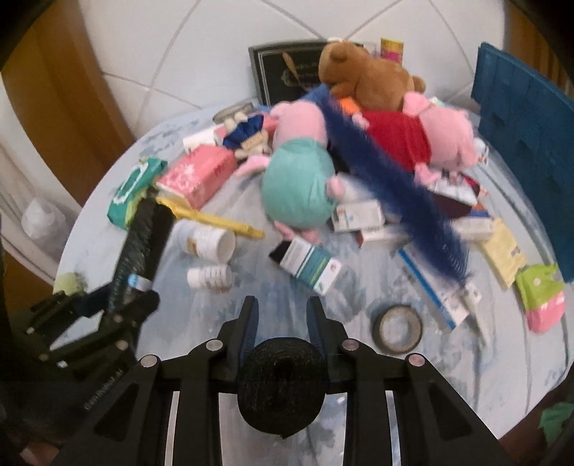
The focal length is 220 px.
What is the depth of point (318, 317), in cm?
10.0
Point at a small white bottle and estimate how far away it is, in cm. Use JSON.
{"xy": [210, 277], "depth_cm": 24.2}
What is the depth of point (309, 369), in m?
0.071
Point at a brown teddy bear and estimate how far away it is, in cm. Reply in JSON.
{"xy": [362, 77], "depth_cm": 26.2}
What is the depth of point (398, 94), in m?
0.251
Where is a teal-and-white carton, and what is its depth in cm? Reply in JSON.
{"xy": [311, 265], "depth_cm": 21.9}
